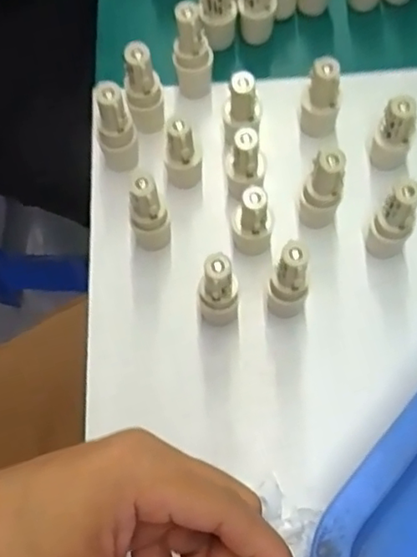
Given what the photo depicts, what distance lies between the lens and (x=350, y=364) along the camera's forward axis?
0.323 meters

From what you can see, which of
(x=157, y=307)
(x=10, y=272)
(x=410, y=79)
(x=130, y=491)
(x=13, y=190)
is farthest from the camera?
(x=10, y=272)

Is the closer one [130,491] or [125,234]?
[130,491]

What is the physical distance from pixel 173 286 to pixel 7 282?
0.757 meters

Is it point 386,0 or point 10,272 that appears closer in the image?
point 386,0

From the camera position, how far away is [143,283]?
0.349 m

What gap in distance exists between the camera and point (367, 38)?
0.426 metres

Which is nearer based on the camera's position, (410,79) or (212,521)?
(212,521)

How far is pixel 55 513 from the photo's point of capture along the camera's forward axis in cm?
17.3

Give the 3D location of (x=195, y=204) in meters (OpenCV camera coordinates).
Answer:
(-0.008, -0.042, 0.369)

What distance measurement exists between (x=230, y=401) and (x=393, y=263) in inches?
4.90

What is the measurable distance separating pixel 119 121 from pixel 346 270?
0.498 ft

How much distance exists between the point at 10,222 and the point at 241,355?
1.124 m

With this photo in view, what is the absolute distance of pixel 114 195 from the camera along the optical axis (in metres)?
0.372

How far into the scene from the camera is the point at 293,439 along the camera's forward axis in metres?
0.300

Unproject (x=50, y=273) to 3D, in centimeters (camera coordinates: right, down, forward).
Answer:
(-27.1, -0.2, 101.7)

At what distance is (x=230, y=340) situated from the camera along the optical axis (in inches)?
12.87

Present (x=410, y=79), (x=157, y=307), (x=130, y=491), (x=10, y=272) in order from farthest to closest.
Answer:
(x=10, y=272), (x=410, y=79), (x=157, y=307), (x=130, y=491)

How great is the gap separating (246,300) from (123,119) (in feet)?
0.398

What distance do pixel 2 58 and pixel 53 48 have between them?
4.7 centimetres

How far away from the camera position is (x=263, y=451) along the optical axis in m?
0.296

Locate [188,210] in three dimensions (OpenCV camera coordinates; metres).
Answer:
(-0.012, -0.038, 0.368)

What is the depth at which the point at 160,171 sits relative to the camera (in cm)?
36.5
